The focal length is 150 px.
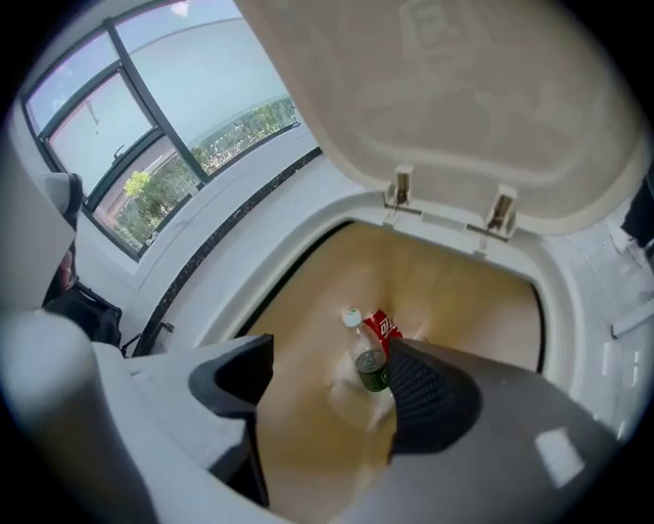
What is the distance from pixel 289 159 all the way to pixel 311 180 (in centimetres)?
50.7

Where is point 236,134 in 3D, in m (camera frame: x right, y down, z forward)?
(-0.899, -1.254, 1.133)

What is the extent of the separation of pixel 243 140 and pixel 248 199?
2.186 ft

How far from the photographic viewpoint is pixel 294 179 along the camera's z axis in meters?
1.339

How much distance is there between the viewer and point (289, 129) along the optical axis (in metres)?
1.461

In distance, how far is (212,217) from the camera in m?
1.089

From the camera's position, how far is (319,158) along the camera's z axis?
1.512 m

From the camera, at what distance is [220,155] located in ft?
3.649

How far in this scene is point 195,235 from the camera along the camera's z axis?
1.024 meters

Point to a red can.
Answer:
(383, 325)

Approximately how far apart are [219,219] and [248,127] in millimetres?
1024

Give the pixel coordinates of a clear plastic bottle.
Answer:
(366, 357)

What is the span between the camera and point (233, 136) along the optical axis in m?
1.124

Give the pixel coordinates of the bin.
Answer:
[573, 297]

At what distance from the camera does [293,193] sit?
44.61 inches

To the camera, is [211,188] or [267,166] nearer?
[211,188]

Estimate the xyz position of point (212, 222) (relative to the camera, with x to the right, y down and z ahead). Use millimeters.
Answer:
(-969, -327, 1097)

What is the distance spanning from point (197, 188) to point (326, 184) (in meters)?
1.131

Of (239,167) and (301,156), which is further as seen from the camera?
(301,156)

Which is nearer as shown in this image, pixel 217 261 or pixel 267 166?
pixel 217 261
